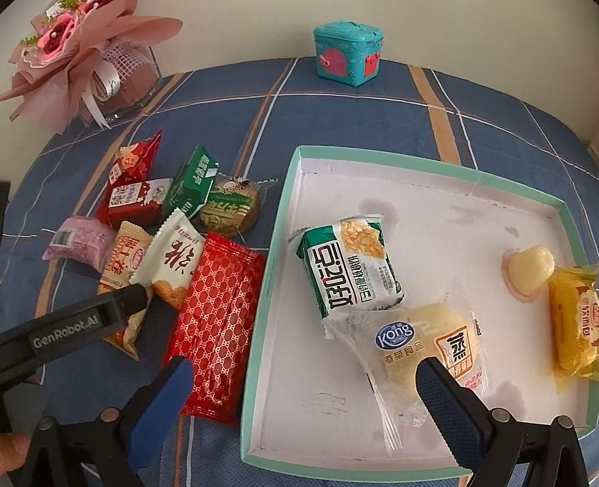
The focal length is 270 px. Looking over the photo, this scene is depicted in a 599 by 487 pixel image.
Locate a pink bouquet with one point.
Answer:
(76, 59)

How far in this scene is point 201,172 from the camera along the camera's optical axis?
8.10 inches

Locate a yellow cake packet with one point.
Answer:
[577,325]

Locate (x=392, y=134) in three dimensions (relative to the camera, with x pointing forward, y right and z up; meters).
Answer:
(0.257, 0.097, 0.119)

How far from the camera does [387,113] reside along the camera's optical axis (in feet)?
0.911

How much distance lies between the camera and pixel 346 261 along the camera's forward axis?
159 millimetres

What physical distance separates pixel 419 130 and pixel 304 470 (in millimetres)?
325

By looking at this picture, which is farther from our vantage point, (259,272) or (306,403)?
(259,272)

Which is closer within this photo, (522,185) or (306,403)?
(306,403)

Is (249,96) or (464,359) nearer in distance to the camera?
(464,359)

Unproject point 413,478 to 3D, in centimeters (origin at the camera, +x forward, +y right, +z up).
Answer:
(9.3, 6.3, -12.5)

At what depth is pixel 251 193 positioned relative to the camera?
0.206 metres

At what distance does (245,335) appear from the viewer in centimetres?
16.0

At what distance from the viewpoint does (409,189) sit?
8.60 inches

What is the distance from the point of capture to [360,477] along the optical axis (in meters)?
0.101

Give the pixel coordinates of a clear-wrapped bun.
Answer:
[433, 342]

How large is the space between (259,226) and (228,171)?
76mm

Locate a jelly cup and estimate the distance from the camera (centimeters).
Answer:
[529, 270], 14.9 centimeters

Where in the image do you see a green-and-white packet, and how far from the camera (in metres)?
[350,268], 0.157 metres

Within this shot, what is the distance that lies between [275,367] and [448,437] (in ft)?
0.383

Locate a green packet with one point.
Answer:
(191, 181)

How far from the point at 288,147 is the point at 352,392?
8.73 inches

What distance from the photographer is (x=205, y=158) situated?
218 millimetres
